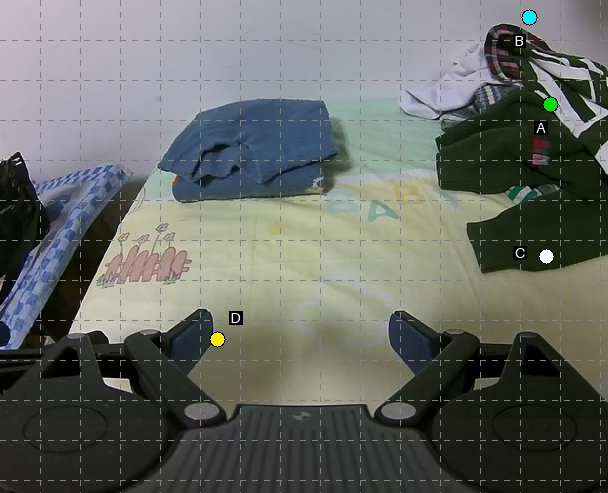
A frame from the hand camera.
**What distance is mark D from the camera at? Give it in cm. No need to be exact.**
About 29 cm

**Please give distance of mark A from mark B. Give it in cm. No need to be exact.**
About 25 cm

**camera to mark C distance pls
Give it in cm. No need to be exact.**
About 28 cm

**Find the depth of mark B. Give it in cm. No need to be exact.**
About 39 cm

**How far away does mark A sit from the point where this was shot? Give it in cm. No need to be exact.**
About 32 cm

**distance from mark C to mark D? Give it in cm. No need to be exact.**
About 34 cm

